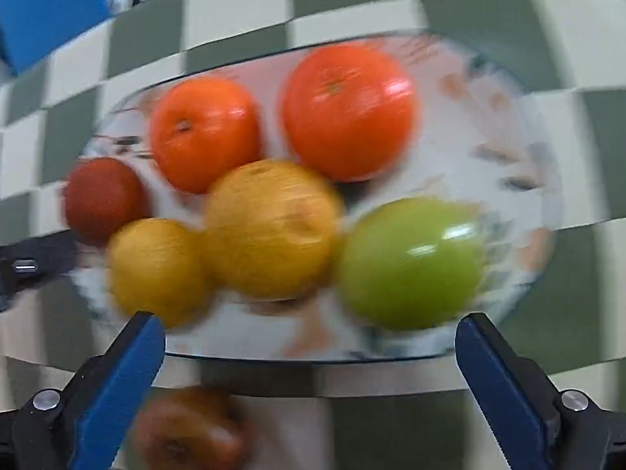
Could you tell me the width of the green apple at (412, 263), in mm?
Roughly 61 mm.

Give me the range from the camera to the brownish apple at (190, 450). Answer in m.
It's about 0.156 m away.

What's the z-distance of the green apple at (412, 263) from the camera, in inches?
Roughly 5.5 in.

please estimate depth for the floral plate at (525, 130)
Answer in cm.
Somewhere near 16.6 cm.

